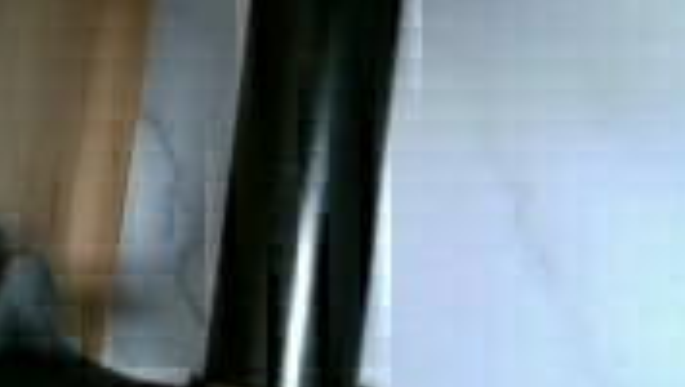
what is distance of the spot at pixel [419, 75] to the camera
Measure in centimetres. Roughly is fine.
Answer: approx. 24 centimetres
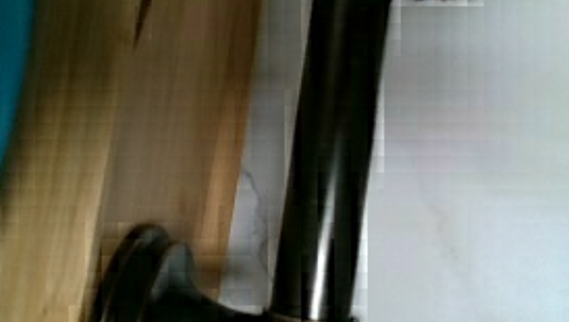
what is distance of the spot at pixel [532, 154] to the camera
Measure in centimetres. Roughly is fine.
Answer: approx. 23 centimetres
